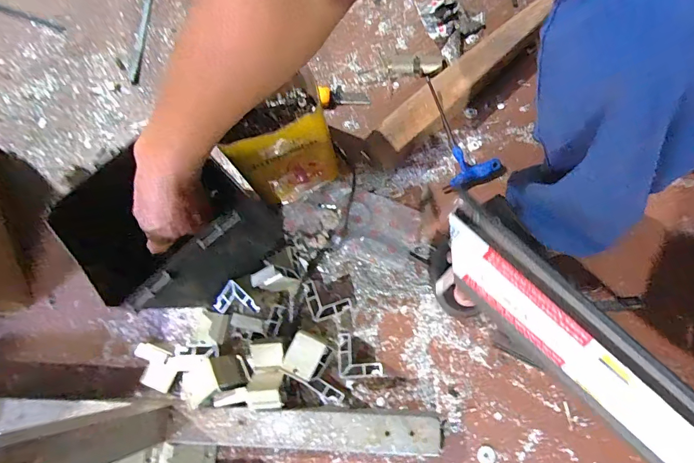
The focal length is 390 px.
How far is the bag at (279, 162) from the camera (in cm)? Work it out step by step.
Endpoints: (222, 153), (324, 113)
Real span ~ 13.2 cm
Apparent span = sqrt((324 - 222)**2 + (153 - 113)**2) = 110 px
Distance from the camera = focal length * real span / apparent span = 390 * 13.2 / 110 = 46.8 cm
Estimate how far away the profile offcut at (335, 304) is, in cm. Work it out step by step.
Endpoints: (304, 299), (354, 299)
Real span ~ 6.3 cm
Apparent span = 354 - 304 = 50 px
Distance from the camera = focal length * real span / apparent span = 390 * 6.3 / 50 = 49.1 cm
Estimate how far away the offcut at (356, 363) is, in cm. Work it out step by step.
Endpoints: (337, 365), (383, 365)
Real span ~ 5.5 cm
Apparent span = 383 - 337 = 46 px
Distance from the camera = focal length * real span / apparent span = 390 * 5.5 / 46 = 46.6 cm
